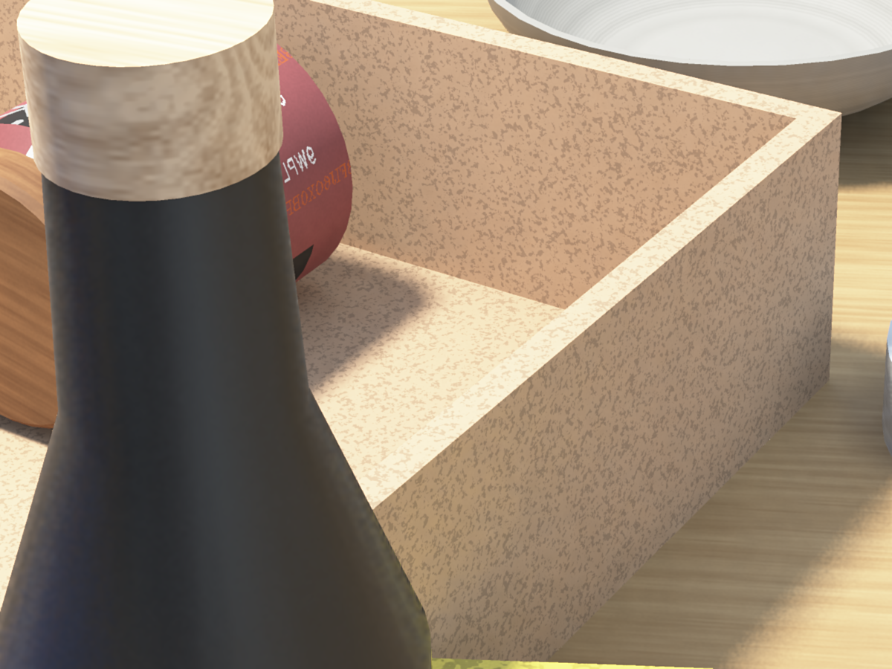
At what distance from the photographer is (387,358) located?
0.68 meters

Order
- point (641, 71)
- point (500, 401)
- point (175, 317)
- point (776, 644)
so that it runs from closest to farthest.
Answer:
point (175, 317) → point (500, 401) → point (776, 644) → point (641, 71)

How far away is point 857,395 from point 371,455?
0.12 metres

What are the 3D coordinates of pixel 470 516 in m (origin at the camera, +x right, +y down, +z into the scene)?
(0.005, 0.036, 0.530)

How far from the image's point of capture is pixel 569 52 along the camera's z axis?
0.67 metres

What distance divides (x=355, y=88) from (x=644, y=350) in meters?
0.16

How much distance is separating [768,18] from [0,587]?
364mm

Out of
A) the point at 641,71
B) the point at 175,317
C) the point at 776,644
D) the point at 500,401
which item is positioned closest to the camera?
the point at 175,317

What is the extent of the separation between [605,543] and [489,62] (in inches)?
5.91

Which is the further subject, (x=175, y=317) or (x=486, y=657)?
(x=486, y=657)

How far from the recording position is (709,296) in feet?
1.97

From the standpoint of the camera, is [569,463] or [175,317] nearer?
[175,317]

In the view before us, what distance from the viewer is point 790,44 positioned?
84.0cm

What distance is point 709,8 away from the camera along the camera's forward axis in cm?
86.5

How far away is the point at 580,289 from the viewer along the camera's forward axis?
0.70 metres

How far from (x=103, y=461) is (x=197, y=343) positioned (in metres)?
0.02

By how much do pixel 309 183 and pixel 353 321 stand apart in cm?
4.7

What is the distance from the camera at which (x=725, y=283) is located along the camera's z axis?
1.982 ft

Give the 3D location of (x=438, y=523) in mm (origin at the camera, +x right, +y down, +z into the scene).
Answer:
(-2, 37, 520)

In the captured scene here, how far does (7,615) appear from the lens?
1.137 feet

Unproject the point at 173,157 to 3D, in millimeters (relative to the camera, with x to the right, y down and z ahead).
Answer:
(-31, -20, 304)

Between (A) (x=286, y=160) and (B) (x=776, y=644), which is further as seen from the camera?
(A) (x=286, y=160)

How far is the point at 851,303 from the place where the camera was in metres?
0.71
